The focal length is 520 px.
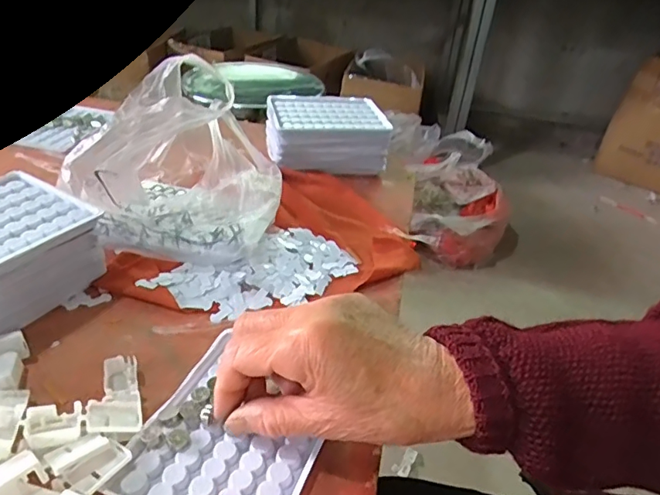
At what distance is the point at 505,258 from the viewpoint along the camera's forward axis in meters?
1.44

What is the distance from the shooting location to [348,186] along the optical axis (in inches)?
22.73

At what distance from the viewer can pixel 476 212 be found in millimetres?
1405

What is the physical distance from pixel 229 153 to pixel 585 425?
0.37 meters

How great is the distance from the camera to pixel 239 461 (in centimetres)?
27.7

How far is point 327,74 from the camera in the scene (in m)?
1.84

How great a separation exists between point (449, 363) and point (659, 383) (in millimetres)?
108

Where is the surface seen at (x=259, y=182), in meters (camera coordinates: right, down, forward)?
(-0.063, -0.059, 0.462)

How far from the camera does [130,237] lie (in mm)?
394

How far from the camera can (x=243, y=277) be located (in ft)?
1.33

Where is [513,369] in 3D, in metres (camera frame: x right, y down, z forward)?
(0.094, 0.062, 0.263)

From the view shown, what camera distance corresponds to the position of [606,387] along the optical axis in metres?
0.26

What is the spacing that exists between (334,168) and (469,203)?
88.9cm

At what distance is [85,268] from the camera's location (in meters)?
0.38

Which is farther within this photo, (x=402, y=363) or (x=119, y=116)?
(x=119, y=116)

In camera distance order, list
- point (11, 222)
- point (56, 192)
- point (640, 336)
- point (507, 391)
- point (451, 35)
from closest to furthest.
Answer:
1. point (507, 391)
2. point (640, 336)
3. point (11, 222)
4. point (56, 192)
5. point (451, 35)

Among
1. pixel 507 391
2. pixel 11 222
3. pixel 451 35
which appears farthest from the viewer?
pixel 451 35

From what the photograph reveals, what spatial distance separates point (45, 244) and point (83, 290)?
5.7 centimetres

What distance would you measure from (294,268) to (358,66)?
1.59 meters

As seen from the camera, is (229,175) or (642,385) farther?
(229,175)

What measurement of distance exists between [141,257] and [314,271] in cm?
14.0

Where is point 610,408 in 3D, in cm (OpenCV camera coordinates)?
(14.2, 8.1, 26.0)

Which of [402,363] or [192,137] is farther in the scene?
[192,137]
